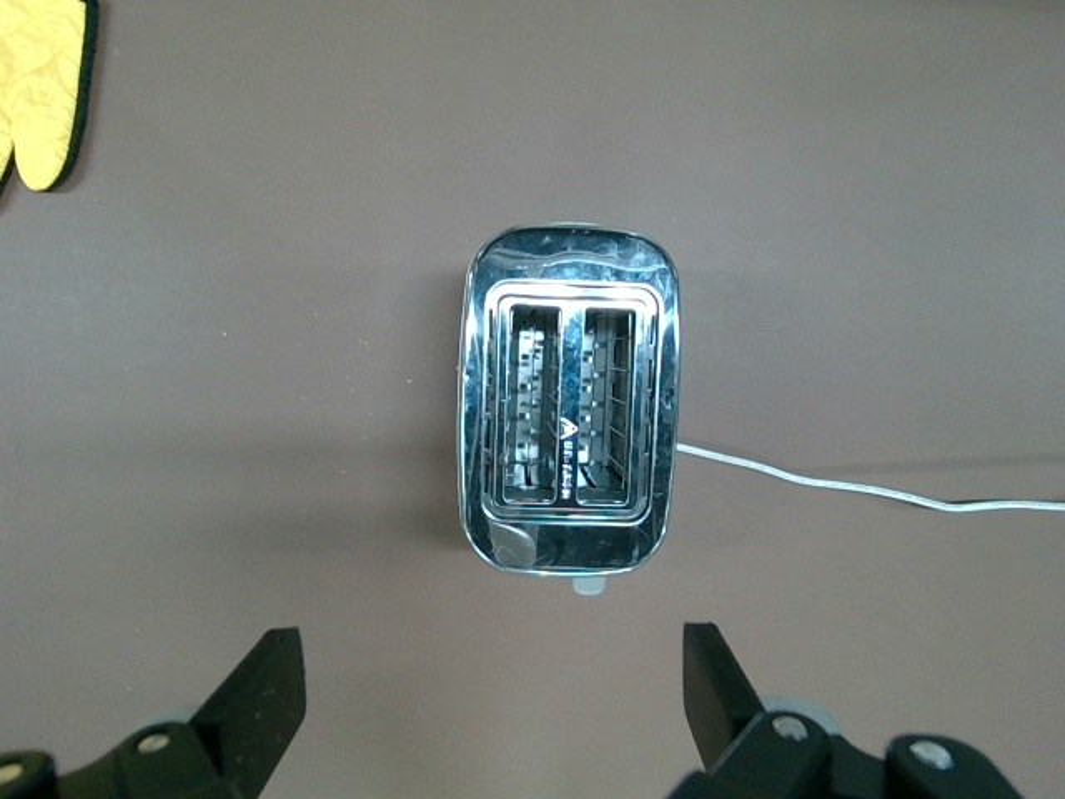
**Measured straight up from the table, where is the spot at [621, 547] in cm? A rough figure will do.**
18 centimetres.

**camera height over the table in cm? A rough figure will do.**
63 centimetres.

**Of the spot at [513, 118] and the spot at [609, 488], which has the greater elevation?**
The spot at [609, 488].

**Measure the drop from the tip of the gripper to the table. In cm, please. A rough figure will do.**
47 centimetres.

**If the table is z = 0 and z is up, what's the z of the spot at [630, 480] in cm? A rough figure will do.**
17 centimetres.

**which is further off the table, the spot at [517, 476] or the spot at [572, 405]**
The spot at [572, 405].

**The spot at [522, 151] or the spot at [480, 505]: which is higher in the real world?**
The spot at [480, 505].

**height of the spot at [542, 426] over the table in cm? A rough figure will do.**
14 centimetres.

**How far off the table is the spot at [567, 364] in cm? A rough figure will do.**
18 centimetres.

